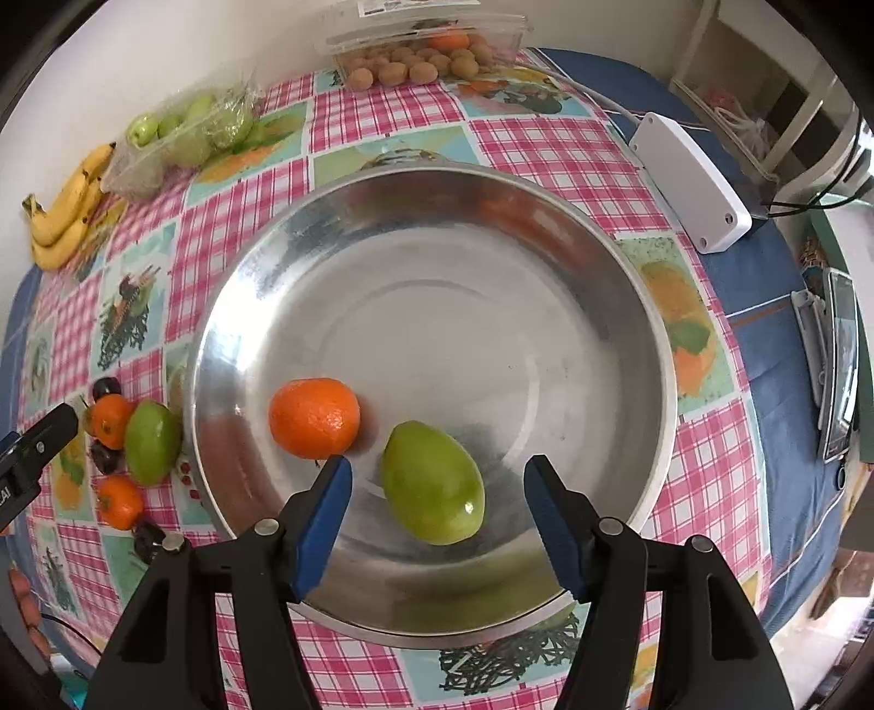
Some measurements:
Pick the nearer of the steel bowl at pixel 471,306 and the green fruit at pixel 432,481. the green fruit
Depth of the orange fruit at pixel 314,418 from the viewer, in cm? 12.5 cm
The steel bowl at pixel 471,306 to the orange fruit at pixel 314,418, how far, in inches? 3.8 in
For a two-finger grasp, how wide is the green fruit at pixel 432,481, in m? 0.038 m
